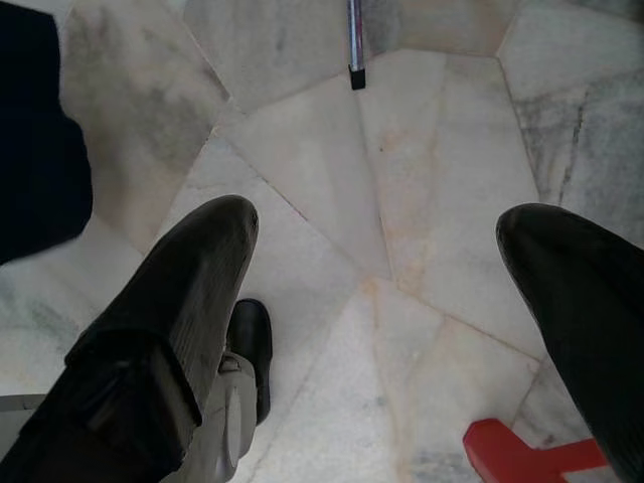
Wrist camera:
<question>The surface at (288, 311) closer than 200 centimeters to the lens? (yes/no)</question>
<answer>yes</answer>
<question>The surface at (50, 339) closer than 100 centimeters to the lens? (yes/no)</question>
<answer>yes</answer>
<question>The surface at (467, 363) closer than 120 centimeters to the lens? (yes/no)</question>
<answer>yes</answer>
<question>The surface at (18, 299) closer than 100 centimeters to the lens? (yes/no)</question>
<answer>yes</answer>
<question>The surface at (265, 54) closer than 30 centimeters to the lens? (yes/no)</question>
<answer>no</answer>
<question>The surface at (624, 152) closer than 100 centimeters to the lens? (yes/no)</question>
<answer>yes</answer>
